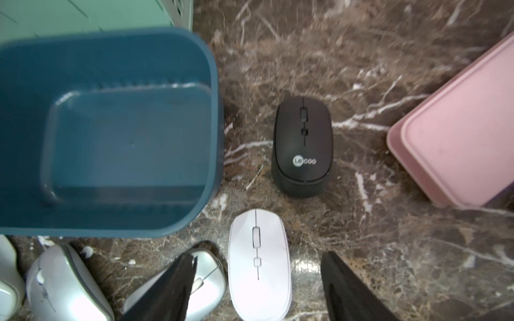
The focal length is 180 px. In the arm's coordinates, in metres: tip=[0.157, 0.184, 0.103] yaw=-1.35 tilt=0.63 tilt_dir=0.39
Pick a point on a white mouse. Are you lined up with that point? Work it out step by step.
White mouse: pixel (259, 264)
Where the gripper would land if lowered straight down: (266, 231)
Offset right in the image ≈ -0.006 m
Offset up in the image ≈ -0.026 m
Image right, in the arm's axes = (cos(yaw), sin(yaw)) = (cos(-1.35), sin(-1.35)) = (0.219, -0.976)
Image up, in the arm's axes = (-sin(yaw), cos(yaw)) = (0.976, 0.219)
Move = offset right × image right + offset up × image up = -0.006 × (0.219, -0.976) + (-0.026) × (0.976, 0.219) = (-0.027, 0.000) m
New position = tip + move = (0.157, 0.184) + (-0.027, 0.000) = (0.130, 0.184) m
Distance to move = √((-0.027)² + 0.000²) = 0.027 m
Lined up (within 0.02 m)? 0.027 ≥ 0.02, so no
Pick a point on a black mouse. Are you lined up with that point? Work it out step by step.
Black mouse: pixel (302, 132)
Where the gripper would land if lowered straight down: (266, 231)
Offset right in the image ≈ 0.036 m
Offset up in the image ≈ 0.087 m
Image right, in the arm's axes = (cos(yaw), sin(yaw)) = (cos(-1.35), sin(-1.35)) = (0.219, -0.976)
Image up, in the arm's axes = (-sin(yaw), cos(yaw)) = (0.976, 0.219)
Move = offset right × image right + offset up × image up = 0.036 × (0.219, -0.976) + 0.087 × (0.976, 0.219) = (0.093, -0.016) m
New position = tip + move = (0.157, 0.184) + (0.093, -0.016) = (0.250, 0.168) m
Distance to move = √(0.093² + (-0.016)²) = 0.094 m
Lined up (within 0.02 m)? 0.094 ≥ 0.02, so no
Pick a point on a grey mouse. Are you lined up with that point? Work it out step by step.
Grey mouse: pixel (65, 295)
Where the gripper would land if lowered straight down: (266, 231)
Offset right in the image ≈ -0.202 m
Offset up in the image ≈ -0.063 m
Image right, in the arm's axes = (cos(yaw), sin(yaw)) = (cos(-1.35), sin(-1.35)) = (0.219, -0.976)
Image up, in the arm's axes = (-sin(yaw), cos(yaw)) = (0.976, 0.219)
Move = offset right × image right + offset up × image up = -0.202 × (0.219, -0.976) + (-0.063) × (0.976, 0.219) = (-0.106, 0.183) m
New position = tip + move = (0.157, 0.184) + (-0.106, 0.183) = (0.051, 0.367) m
Distance to move = √((-0.106)² + 0.183²) = 0.211 m
Lined up (within 0.02 m)? 0.211 ≥ 0.02, so no
